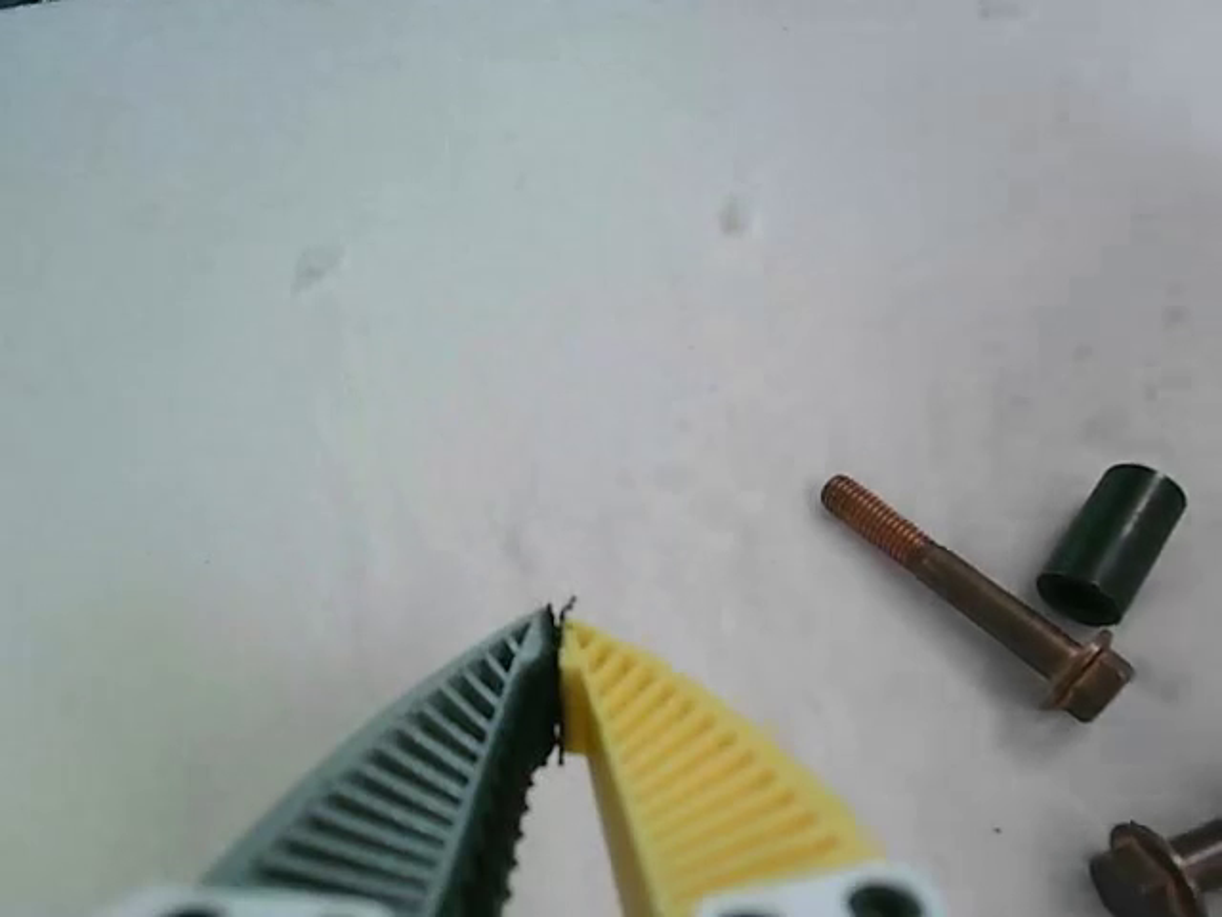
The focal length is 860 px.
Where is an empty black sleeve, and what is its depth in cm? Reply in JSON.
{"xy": [1112, 545], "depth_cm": 17.9}
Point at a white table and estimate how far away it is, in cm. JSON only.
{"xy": [382, 287], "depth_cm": 27.9}
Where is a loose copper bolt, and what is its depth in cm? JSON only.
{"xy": [972, 597], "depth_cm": 18.5}
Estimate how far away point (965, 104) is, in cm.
27.2
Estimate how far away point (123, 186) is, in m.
0.334
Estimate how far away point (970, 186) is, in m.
0.254
